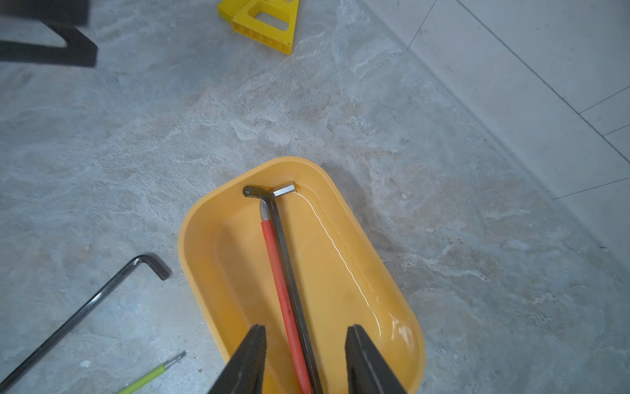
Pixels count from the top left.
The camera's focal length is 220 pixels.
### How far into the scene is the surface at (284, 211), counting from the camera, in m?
0.287

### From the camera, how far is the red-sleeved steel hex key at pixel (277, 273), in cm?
25.9

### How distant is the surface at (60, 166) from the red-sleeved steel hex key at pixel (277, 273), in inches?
12.1

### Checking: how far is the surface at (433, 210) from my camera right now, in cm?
31.5

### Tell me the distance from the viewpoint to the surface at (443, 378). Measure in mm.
262

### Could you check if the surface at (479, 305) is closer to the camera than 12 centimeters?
nope

